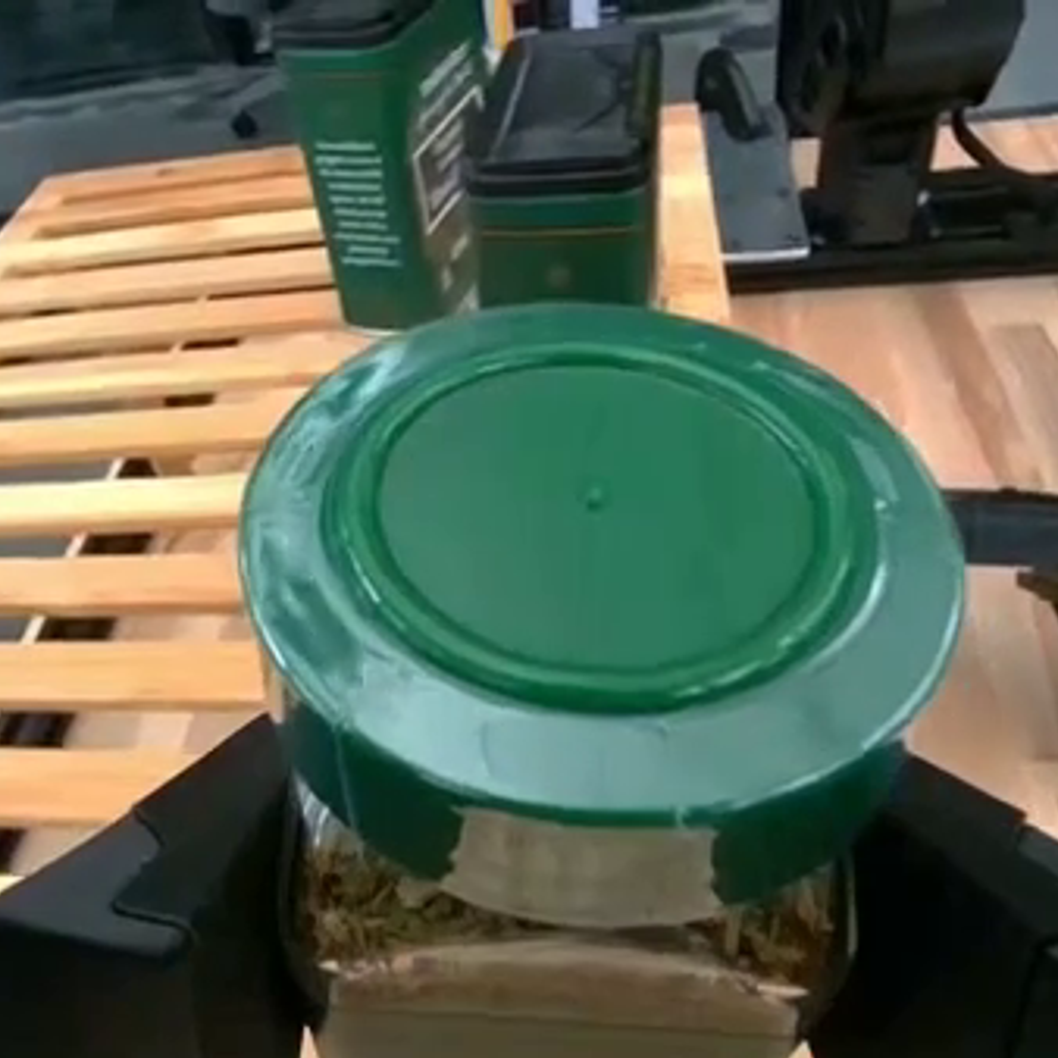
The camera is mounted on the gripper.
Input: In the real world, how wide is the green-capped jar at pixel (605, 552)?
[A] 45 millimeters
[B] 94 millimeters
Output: A
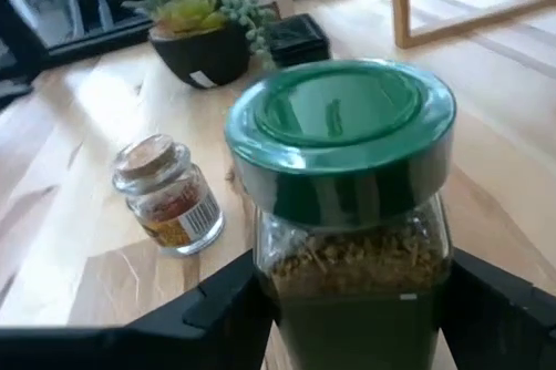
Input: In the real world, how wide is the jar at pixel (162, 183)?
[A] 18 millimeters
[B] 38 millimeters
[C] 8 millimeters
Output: B
